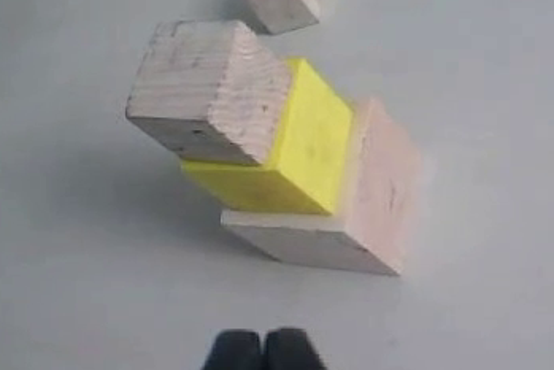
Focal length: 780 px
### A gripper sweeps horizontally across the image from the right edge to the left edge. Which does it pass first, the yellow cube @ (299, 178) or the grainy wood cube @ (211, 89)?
The yellow cube

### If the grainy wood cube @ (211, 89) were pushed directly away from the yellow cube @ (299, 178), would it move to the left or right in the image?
Left

